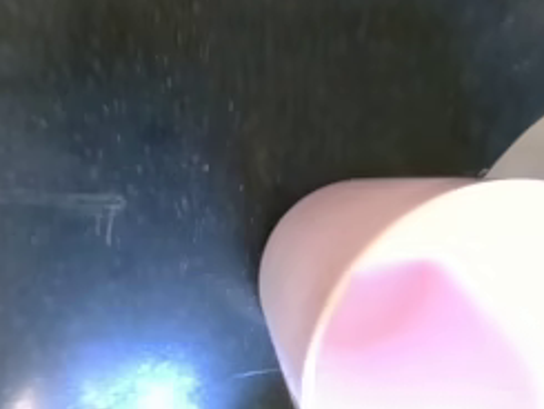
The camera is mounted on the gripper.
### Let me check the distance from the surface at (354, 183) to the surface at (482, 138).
About 5.6 cm.

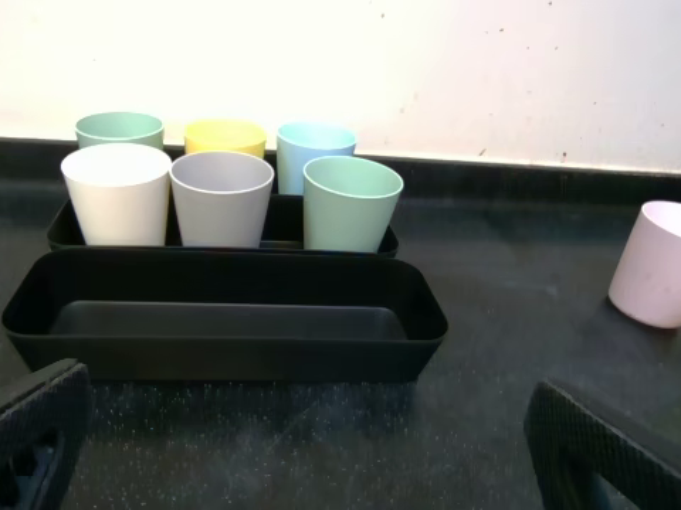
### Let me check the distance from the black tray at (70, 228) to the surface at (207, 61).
About 23.3 cm.

